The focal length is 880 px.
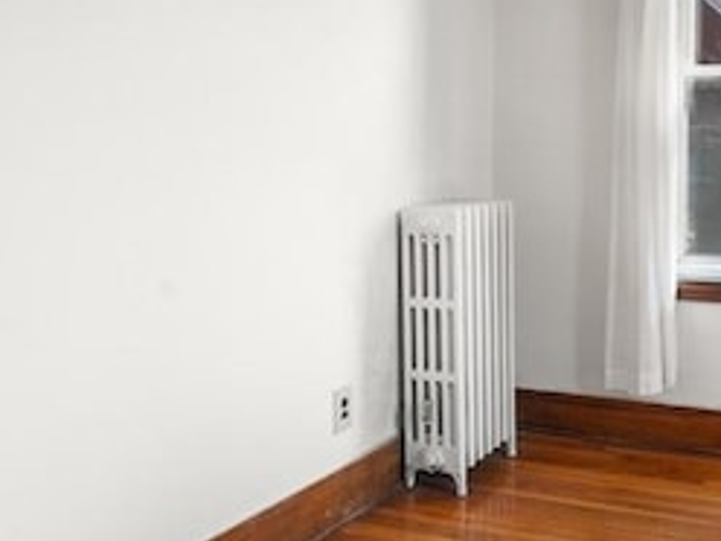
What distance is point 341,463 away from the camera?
9.29 feet

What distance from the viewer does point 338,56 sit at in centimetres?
270

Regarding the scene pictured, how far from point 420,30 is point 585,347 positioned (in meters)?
1.37

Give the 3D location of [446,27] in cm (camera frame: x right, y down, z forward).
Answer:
(31, -90, 319)

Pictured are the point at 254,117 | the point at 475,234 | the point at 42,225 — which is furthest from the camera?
the point at 475,234

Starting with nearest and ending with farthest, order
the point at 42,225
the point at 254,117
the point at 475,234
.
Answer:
the point at 42,225
the point at 254,117
the point at 475,234

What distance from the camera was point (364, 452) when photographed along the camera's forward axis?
9.62 ft

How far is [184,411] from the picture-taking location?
2.31 meters

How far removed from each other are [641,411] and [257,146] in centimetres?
180

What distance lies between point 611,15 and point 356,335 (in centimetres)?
156

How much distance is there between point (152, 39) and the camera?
214 centimetres

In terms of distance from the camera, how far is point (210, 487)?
7.88ft

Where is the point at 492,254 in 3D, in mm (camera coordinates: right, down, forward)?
(466, -56, 3069)

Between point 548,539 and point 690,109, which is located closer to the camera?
point 548,539

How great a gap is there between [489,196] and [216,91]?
1.51 m

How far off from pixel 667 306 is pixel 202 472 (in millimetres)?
1687

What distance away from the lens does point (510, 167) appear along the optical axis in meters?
3.50

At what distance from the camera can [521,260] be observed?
3526mm

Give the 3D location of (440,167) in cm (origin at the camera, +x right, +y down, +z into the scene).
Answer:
(30, -38, 323)

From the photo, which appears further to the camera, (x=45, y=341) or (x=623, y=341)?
(x=623, y=341)

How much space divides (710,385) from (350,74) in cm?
173

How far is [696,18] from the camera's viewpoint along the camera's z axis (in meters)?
3.07

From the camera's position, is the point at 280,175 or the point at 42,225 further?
the point at 280,175
